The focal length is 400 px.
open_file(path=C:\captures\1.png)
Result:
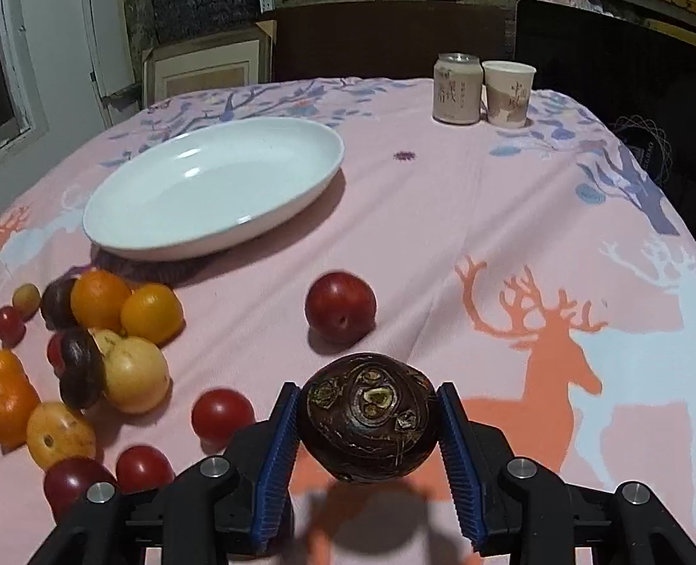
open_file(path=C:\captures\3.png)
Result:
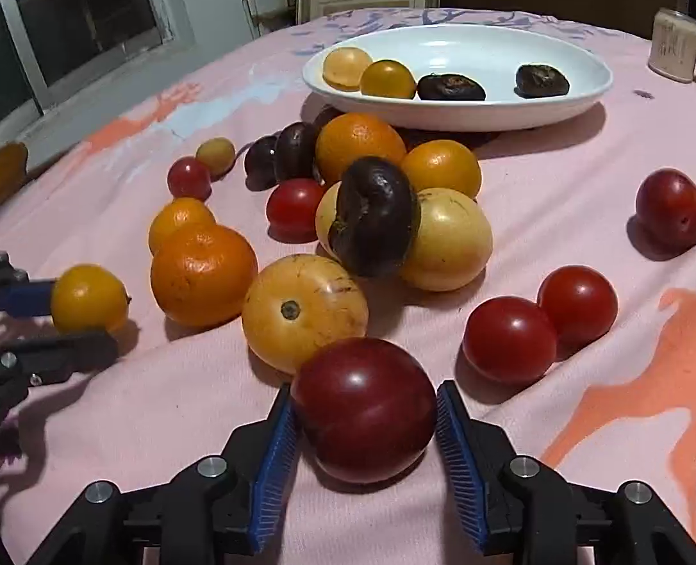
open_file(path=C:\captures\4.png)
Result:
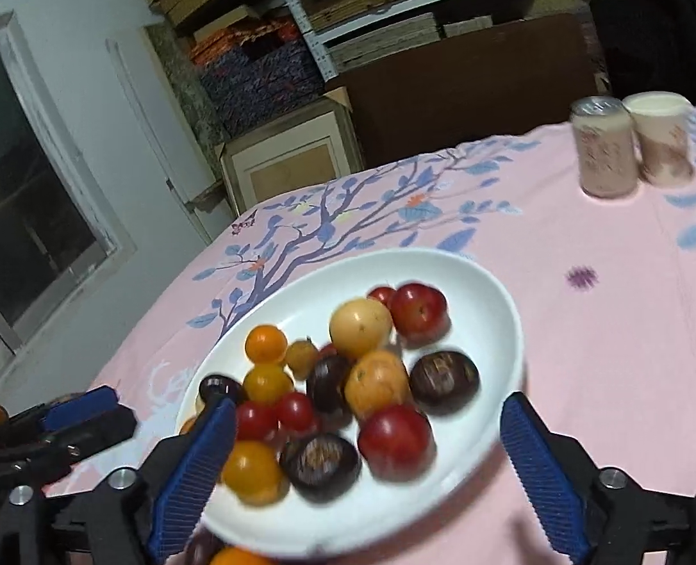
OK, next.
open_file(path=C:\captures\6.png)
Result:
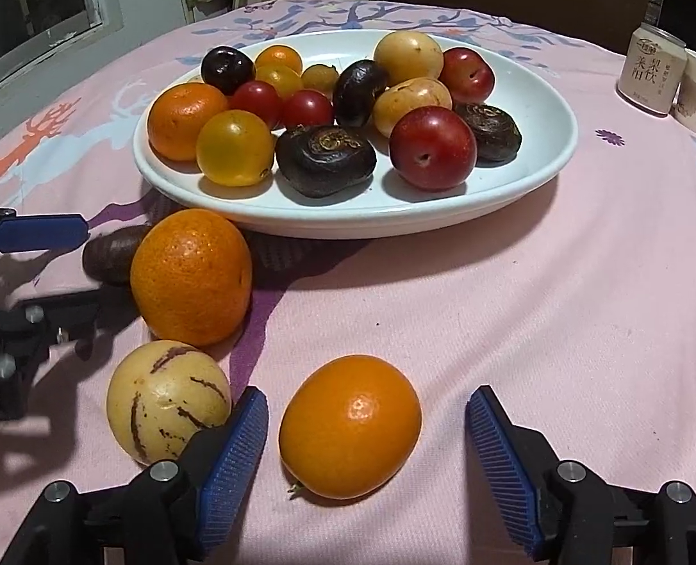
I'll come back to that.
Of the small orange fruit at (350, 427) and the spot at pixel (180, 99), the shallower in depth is the small orange fruit at (350, 427).
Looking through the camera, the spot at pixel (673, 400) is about 10.6cm away.
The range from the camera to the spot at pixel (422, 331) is 13.8cm.
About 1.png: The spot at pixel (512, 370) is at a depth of 19.4cm.
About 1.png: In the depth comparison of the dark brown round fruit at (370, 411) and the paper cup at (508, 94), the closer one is the dark brown round fruit.
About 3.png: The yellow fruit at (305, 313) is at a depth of 12.4cm.
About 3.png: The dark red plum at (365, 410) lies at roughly 9.2cm from the camera.
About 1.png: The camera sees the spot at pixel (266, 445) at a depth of 8.3cm.
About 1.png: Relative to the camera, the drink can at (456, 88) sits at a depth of 44.4cm.
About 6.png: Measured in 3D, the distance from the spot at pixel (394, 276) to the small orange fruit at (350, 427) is 7.7cm.
